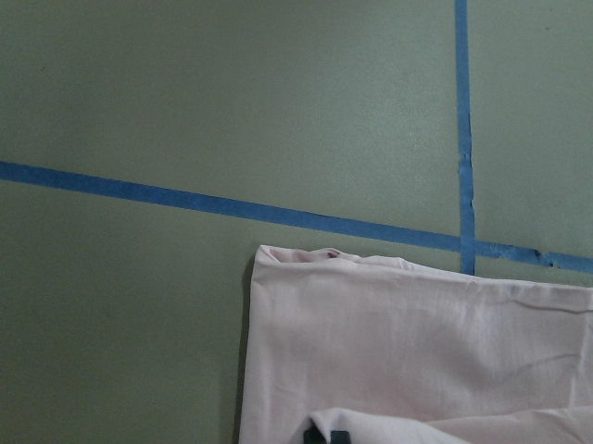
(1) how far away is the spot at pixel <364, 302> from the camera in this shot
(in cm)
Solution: 24.2 centimeters
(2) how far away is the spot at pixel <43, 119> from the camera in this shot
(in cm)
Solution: 23.8 centimeters
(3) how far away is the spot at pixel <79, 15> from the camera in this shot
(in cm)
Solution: 26.0 centimeters
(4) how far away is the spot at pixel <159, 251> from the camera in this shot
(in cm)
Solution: 23.1 centimeters
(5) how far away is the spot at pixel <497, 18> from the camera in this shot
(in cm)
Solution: 32.4 centimeters
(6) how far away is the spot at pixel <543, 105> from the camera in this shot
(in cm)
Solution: 30.8 centimeters
